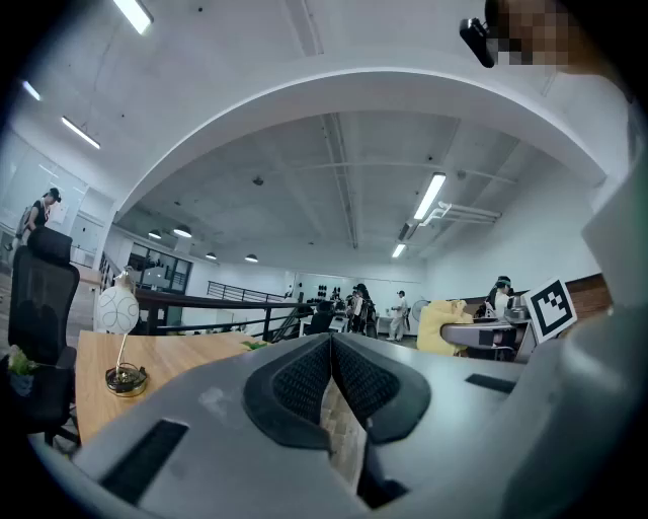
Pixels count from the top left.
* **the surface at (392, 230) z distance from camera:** 4.321 metres
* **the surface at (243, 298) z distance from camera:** 5.930 metres
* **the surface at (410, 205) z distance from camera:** 3.109 metres
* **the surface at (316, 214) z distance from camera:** 4.172 metres
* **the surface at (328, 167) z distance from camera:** 2.575 metres
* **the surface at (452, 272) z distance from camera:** 3.862 metres
